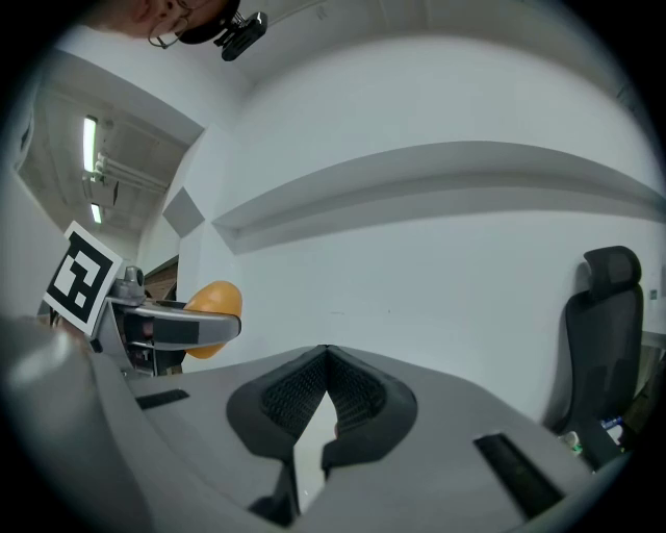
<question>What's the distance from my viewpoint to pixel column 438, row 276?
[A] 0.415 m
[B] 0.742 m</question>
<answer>A</answer>
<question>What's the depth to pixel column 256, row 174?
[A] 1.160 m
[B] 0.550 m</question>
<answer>B</answer>
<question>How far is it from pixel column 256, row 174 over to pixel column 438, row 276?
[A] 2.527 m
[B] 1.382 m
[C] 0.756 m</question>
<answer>C</answer>
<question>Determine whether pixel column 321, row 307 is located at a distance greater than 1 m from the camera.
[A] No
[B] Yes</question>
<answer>A</answer>
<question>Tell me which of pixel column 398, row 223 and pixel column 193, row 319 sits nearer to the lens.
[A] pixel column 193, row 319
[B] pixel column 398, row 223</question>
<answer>A</answer>
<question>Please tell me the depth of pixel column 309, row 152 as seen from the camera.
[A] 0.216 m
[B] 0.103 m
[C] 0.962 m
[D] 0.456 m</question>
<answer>D</answer>
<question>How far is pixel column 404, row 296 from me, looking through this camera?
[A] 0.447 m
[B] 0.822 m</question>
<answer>A</answer>
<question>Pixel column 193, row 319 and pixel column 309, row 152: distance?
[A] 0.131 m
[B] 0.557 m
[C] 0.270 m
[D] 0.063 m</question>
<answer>B</answer>
